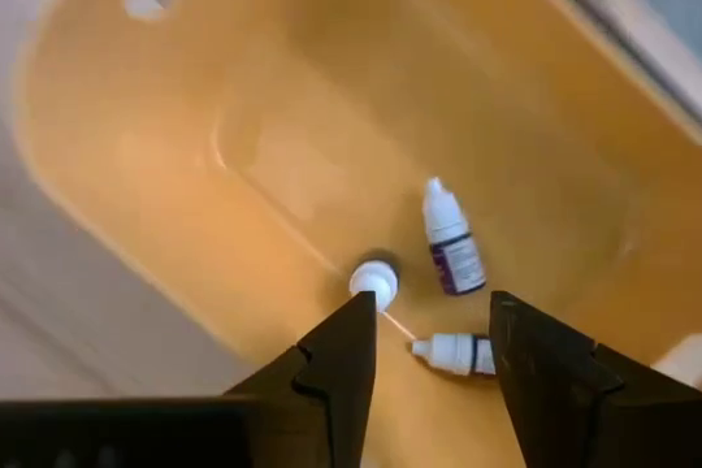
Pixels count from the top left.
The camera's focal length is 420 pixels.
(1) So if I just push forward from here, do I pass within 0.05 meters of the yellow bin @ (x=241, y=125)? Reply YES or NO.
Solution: NO
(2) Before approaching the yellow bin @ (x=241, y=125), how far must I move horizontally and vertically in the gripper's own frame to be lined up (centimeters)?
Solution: 7.9 centimeters to the left, then 3.6 centimeters up
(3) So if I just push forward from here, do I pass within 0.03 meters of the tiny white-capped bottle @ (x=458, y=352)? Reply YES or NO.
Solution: NO
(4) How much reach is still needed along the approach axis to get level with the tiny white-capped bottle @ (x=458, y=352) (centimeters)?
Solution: 5.4 centimeters
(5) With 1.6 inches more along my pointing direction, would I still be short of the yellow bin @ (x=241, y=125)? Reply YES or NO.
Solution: YES
